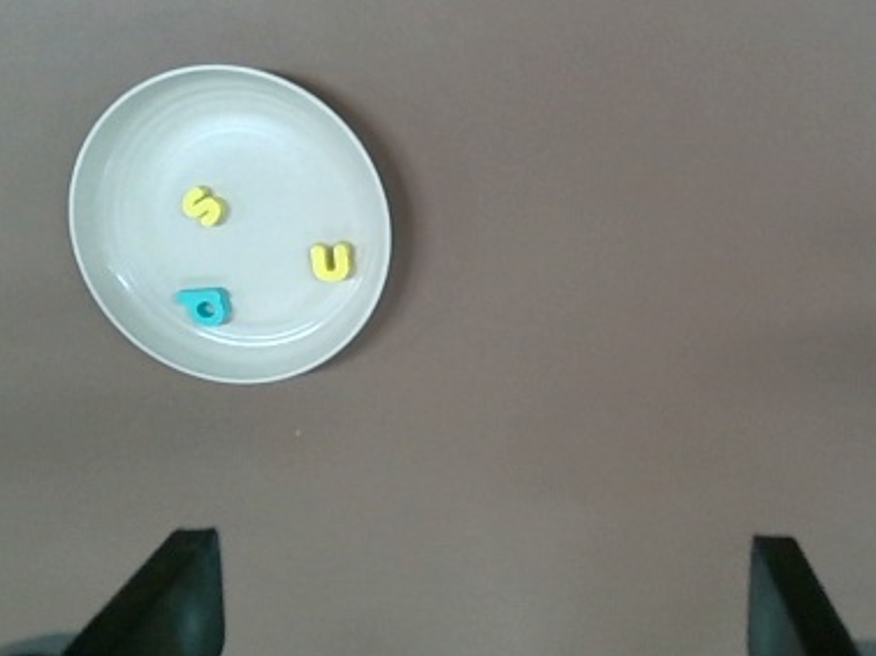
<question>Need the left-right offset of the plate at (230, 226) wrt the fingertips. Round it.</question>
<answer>left by 0.19 m</answer>
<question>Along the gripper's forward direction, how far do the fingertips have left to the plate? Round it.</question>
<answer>0.40 m</answer>
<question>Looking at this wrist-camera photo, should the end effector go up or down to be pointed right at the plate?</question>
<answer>up</answer>
